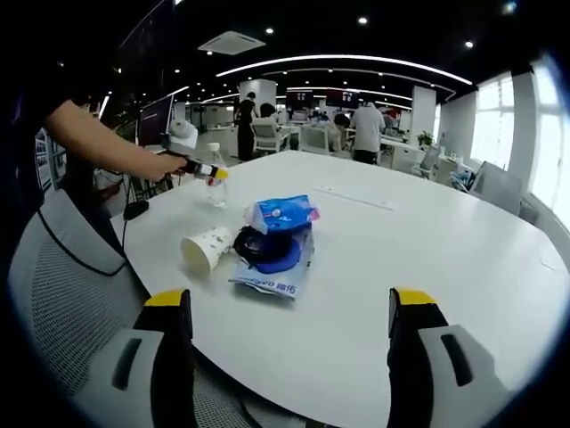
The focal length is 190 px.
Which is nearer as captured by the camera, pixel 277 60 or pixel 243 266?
pixel 243 266

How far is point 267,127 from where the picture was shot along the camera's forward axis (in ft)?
9.40

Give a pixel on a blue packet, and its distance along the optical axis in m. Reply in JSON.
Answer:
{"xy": [281, 214], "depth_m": 0.360}

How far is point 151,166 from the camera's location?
0.989 ft

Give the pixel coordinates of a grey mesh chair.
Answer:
(62,294)

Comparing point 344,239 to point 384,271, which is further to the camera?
point 344,239

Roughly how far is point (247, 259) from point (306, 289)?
0.12 metres

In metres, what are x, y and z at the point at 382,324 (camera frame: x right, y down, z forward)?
(0.135, 0.163, 0.212)

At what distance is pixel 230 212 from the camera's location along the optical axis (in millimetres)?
491

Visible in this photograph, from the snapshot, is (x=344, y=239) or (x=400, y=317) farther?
(x=344, y=239)

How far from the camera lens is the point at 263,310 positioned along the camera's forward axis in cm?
24.0

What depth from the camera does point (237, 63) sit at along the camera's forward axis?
4.03 m

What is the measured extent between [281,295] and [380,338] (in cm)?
15.7

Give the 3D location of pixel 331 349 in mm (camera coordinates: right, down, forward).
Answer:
(54, 175, 185)

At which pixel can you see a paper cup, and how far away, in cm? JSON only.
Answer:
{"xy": [207, 248], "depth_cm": 27.6}

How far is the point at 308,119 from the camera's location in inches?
142.22

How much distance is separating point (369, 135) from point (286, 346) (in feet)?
9.33

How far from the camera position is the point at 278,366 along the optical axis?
0.17 meters

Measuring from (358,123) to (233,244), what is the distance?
2756 mm

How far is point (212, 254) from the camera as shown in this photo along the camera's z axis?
0.28 m

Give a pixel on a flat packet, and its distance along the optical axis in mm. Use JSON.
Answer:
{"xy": [272, 281], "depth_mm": 273}
